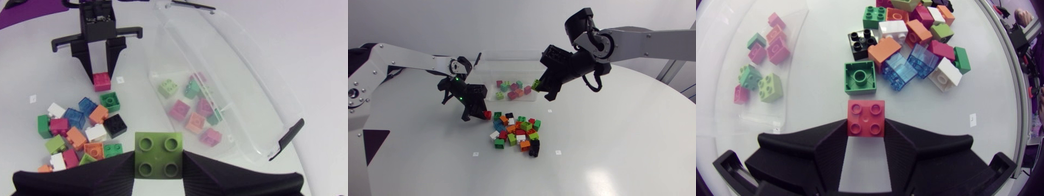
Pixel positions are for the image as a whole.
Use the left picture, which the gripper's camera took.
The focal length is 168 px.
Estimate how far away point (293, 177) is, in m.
0.040
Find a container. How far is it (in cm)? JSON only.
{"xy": [255, 82], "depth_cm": 29.2}
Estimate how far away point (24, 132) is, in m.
0.237
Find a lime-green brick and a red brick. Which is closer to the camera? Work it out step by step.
Lime-green brick: pixel (158, 155), depth: about 9.8 cm
Red brick: pixel (102, 80), depth: about 30.2 cm
Compare the depths: 9.8 < 30.2
Closer to the camera: lime-green brick
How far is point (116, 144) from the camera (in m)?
0.266
